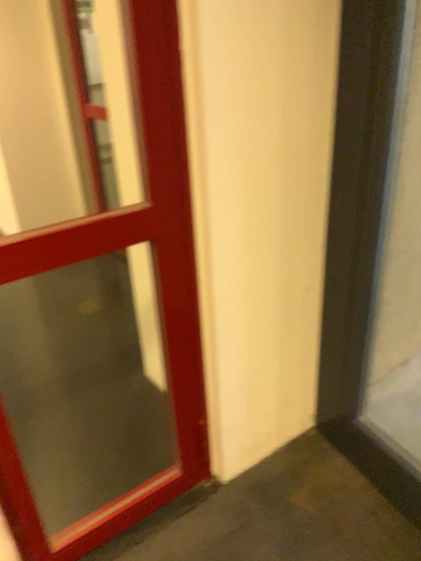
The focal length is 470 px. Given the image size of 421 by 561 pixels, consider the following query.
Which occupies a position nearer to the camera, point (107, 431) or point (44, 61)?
point (107, 431)

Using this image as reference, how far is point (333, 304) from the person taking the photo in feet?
5.37

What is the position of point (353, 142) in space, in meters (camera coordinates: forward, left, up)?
(1.34, -0.41, 0.37)

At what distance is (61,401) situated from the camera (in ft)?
7.33

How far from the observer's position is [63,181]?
3760 millimetres

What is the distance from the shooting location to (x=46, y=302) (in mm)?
3115

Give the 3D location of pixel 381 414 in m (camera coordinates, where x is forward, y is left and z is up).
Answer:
(2.08, -0.75, -0.61)

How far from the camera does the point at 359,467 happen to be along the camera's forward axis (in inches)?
67.4

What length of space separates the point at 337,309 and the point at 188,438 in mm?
693

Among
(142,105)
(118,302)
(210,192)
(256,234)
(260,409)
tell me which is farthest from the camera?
(118,302)

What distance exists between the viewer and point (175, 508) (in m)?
1.68

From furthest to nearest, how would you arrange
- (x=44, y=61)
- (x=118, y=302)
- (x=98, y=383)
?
(x=44, y=61) → (x=118, y=302) → (x=98, y=383)

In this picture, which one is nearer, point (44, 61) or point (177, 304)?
point (177, 304)

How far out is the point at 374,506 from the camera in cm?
164

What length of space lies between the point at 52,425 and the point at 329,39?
1.85m

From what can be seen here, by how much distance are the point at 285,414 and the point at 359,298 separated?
1.86 feet

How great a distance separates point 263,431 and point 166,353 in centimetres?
60

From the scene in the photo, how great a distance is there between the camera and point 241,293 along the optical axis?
152 cm

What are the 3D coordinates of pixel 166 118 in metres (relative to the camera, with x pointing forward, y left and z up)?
(1.21, 0.11, 0.40)

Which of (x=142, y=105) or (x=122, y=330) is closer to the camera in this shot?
(x=142, y=105)

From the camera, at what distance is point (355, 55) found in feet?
4.09

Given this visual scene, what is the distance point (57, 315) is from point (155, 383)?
1179mm

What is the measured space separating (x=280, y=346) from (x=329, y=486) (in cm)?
56
